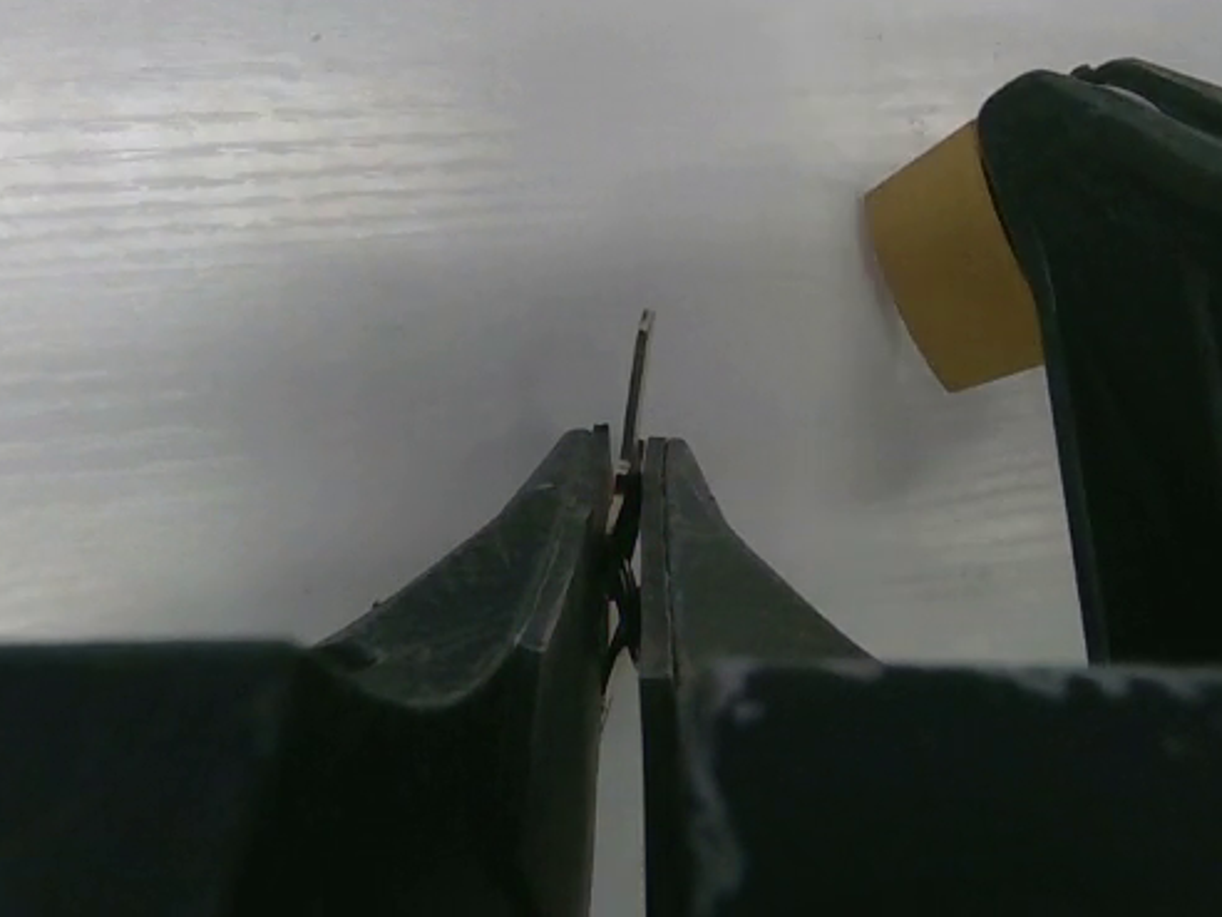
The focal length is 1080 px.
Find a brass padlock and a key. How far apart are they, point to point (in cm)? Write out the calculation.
Brass padlock: pixel (940, 252), depth ≈ 16.1 cm
Key: pixel (639, 366), depth ≈ 17.5 cm
Offset in the image plane ≈ 4.8 cm
Depth offset = 17.5 - 16.1 = 1.4 cm
Total distance = √(offset in the image plane² + depth offset²) = √(4.8² + 1.4²) = 5.0 cm
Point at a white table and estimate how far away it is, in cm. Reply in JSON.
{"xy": [100, 172], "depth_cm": 15.2}
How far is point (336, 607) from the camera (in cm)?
16.4
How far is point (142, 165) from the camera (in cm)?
15.3
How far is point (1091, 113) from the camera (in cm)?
12.7
